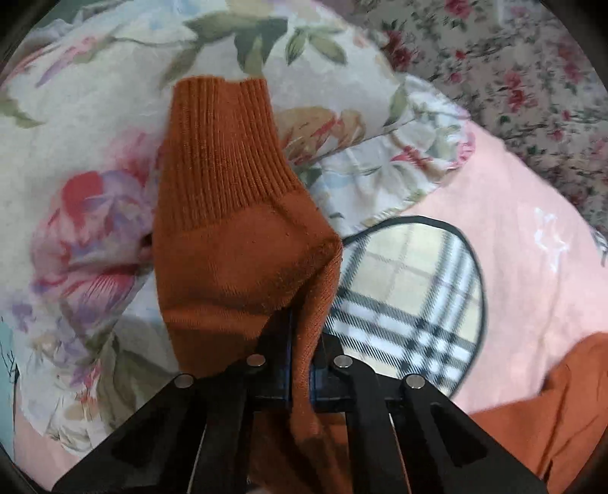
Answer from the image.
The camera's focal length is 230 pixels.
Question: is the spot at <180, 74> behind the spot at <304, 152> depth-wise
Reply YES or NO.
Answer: NO

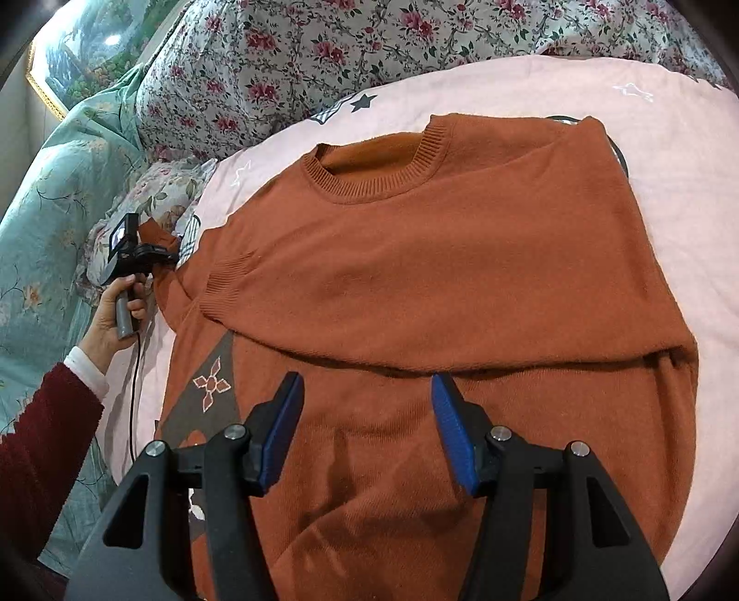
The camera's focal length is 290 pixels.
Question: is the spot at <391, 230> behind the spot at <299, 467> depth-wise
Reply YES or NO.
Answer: YES

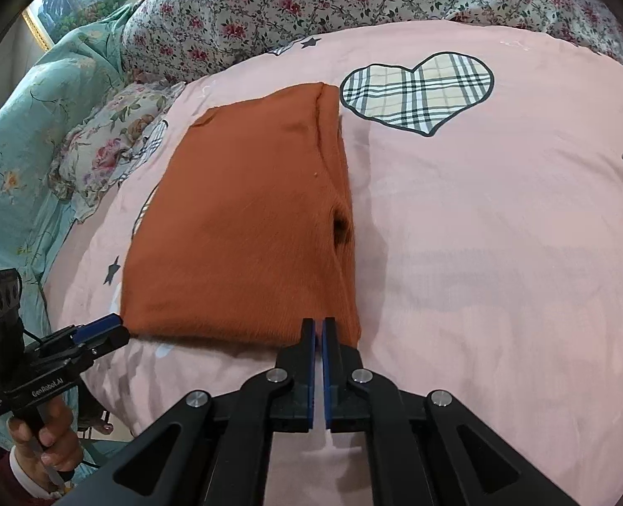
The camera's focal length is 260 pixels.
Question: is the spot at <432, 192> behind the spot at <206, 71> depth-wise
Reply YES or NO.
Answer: NO

